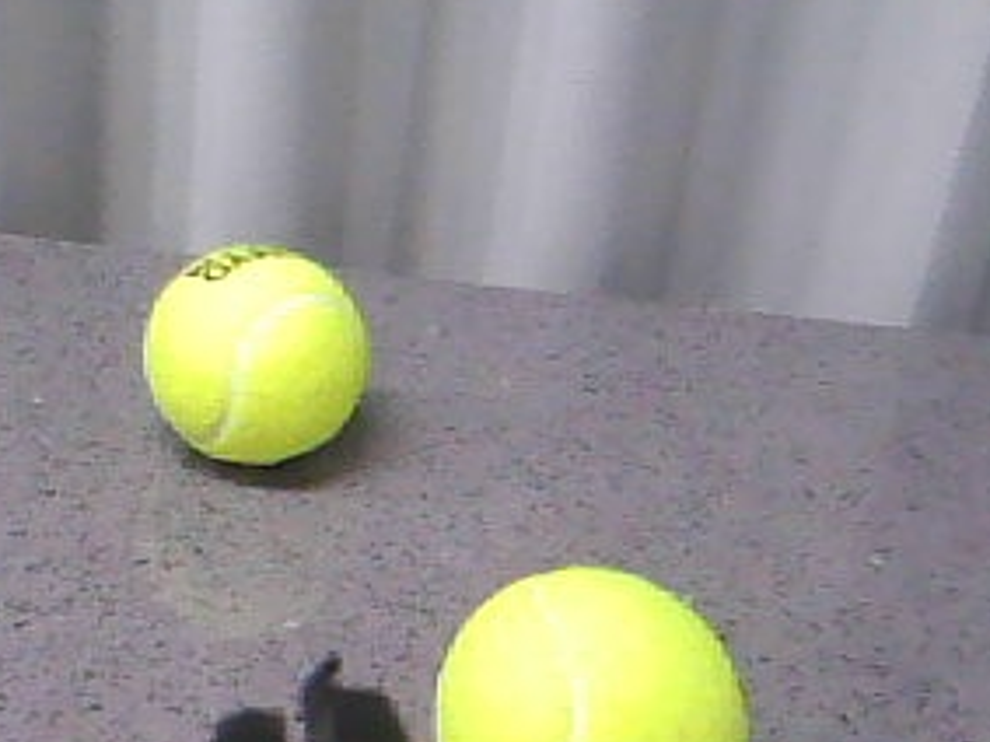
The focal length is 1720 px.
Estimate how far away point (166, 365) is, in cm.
50.8
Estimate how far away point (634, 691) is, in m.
0.355
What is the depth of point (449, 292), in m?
0.655
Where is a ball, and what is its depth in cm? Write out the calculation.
Pixel: (592, 722)
Edges: (439, 722), (750, 722)
Apparent size = 750 - 439 = 311 px
True size ≈ 6.6 cm
Distance = focal length * true size / apparent size = 1720 * 6.6 / 311 = 36.5 cm
